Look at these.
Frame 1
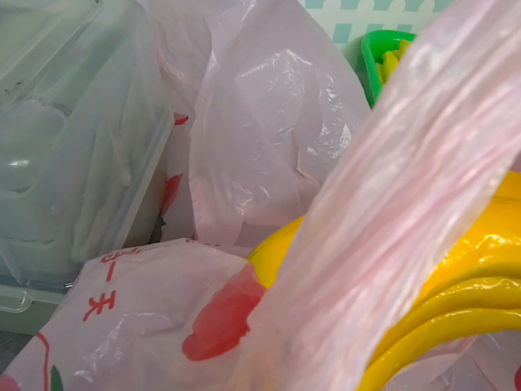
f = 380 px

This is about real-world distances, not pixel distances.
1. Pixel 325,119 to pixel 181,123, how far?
164 millimeters
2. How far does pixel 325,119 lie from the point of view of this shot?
318 millimeters
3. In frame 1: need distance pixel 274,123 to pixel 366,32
442 millimeters
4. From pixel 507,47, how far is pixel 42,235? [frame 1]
247 millimeters
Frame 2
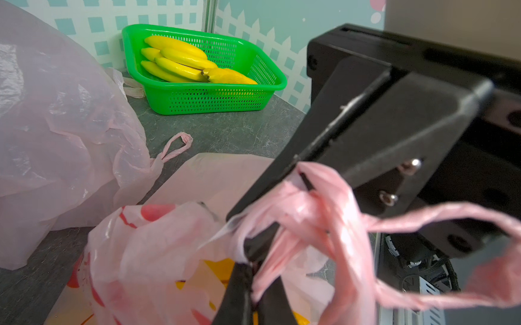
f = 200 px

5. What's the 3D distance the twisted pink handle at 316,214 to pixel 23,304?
335 millimeters
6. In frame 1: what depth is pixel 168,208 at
443 millimeters
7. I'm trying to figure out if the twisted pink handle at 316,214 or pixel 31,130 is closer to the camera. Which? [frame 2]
The twisted pink handle at 316,214
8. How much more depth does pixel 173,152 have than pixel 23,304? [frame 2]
176 millimeters
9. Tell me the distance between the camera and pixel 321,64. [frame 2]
101 millimeters
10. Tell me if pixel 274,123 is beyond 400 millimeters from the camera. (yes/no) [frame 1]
No
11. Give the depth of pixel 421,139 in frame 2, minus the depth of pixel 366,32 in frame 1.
-591 millimeters
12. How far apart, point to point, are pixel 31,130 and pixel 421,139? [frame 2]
285 millimeters
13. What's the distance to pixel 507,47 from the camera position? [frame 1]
54 millimeters
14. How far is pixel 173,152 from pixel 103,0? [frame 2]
384 millimeters
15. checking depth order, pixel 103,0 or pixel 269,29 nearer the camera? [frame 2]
Pixel 103,0
